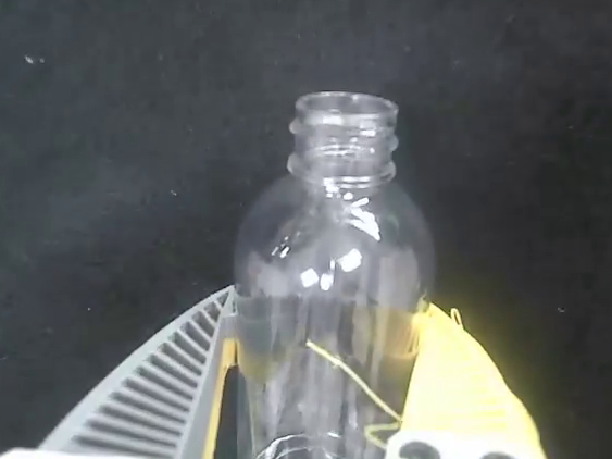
camera to point (572, 25) distance pls
Roughly is fine.
=> around 0.12 m
How far away does point (10, 5) sit from the point where this was shot? Roughly is fine.
=> around 0.12 m
Is point (500, 411) nearer to the camera than point (25, 259), or the other way round?
=> point (500, 411)
Tell me whether point (603, 296) is closer to the camera than point (538, 48). Yes or no?
=> no
What's the distance from my viewpoint to point (249, 200)? Roughly is fine.
=> around 0.14 m
Distance of point (10, 5) relative to point (538, 48)? Roughly is fine.
=> around 0.13 m
